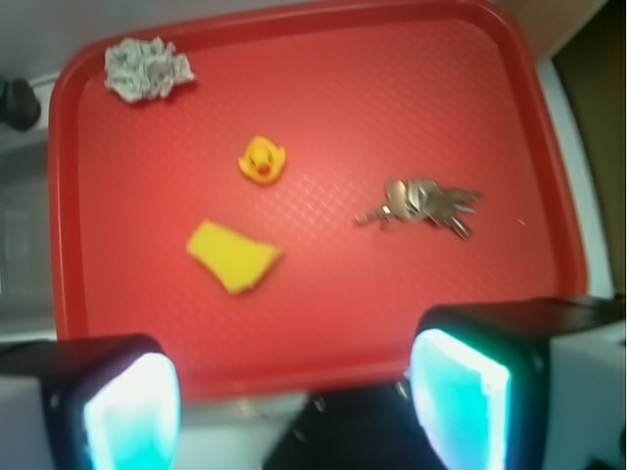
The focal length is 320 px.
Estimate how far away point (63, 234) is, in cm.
24.3
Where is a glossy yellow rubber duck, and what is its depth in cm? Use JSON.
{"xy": [262, 158], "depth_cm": 22.7}
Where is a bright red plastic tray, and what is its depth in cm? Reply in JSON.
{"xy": [392, 99], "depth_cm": 25.9}
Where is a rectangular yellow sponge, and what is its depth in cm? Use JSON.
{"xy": [232, 257], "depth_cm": 22.4}
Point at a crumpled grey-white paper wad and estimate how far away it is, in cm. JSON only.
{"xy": [146, 70], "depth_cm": 23.4}
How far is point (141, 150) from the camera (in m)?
0.257
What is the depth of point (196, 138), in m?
0.257
